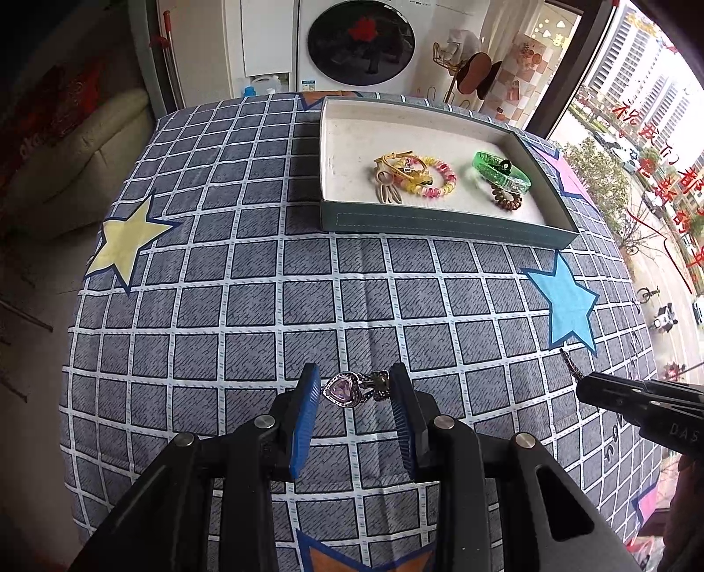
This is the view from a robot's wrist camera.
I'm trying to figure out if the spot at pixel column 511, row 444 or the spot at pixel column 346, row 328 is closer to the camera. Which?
the spot at pixel column 511, row 444
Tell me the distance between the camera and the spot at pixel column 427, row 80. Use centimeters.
That's 101.4 centimetres.
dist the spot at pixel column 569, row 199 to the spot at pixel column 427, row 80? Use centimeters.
About 119.2 centimetres apart.
